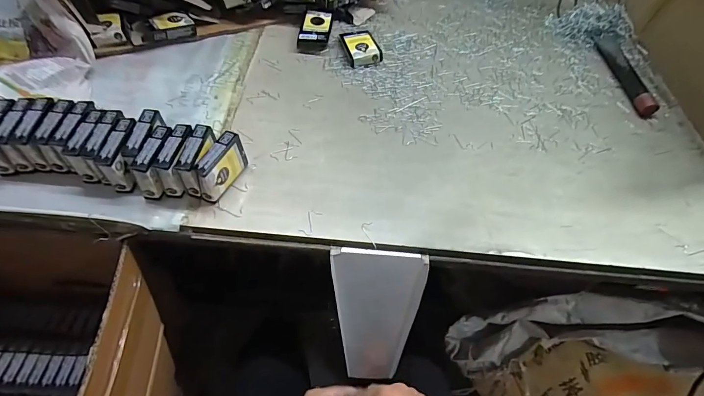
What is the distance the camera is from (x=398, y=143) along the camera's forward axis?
0.534 m

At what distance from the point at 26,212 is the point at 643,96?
0.895 metres

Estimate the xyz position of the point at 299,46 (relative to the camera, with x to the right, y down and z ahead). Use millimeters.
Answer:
(-94, -269, 647)

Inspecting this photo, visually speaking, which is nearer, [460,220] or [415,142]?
[460,220]

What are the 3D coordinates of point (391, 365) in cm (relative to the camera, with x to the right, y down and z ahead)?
(5.0, 21.2, 46.0)

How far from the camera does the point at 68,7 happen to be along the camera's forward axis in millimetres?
528

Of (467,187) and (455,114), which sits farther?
(455,114)

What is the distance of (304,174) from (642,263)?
17.50 inches

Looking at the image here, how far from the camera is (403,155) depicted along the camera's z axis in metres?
0.524

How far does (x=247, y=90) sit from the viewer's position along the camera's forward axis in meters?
0.583

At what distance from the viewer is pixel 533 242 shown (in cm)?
45.2

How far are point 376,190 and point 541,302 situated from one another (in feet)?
1.436

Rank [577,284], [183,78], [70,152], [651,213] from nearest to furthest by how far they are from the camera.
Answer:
[70,152] → [651,213] → [183,78] → [577,284]

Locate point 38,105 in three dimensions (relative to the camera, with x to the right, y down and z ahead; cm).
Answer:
(-38.7, -11.4, 45.0)

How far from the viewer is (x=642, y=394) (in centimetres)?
79.7

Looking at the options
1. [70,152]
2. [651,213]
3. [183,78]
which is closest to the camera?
[70,152]

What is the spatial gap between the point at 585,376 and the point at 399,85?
71.2 cm

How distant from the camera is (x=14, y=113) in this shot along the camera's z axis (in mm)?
440

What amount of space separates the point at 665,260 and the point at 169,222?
0.617 meters

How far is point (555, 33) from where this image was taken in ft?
2.405

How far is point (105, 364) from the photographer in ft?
1.250

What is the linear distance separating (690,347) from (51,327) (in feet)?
3.380
